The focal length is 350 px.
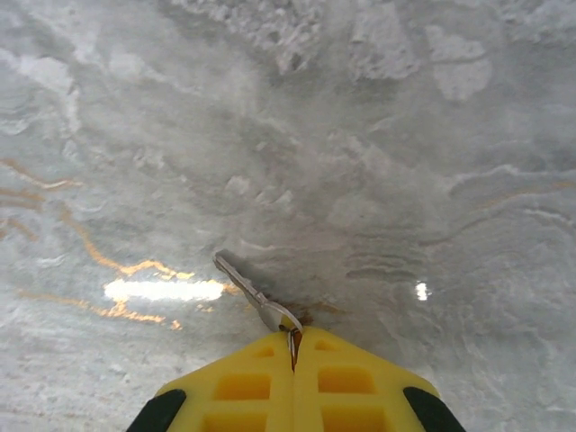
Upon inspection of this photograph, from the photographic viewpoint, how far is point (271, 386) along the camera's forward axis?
6.5cm

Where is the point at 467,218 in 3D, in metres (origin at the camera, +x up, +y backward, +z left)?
(0.000, -0.082, -0.042)

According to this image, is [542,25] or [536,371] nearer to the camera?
[542,25]

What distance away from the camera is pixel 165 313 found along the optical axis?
9.7 centimetres

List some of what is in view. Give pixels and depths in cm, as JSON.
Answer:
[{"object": "small silvery key", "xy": [243, 286], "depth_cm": 9.2}]

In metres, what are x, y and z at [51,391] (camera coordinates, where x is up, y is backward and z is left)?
(-0.055, -0.109, 0.074)

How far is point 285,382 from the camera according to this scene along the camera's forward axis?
0.066 meters

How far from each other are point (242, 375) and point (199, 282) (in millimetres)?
30

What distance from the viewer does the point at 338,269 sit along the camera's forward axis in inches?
3.50

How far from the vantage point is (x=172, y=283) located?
9.4 centimetres

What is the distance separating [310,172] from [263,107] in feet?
0.059

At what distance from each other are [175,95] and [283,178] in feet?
0.102

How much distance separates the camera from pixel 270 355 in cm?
7.8

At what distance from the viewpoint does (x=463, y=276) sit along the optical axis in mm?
87

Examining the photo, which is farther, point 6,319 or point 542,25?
point 6,319

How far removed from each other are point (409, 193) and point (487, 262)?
0.087 ft

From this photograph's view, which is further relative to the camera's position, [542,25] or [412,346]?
[412,346]

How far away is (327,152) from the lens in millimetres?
81
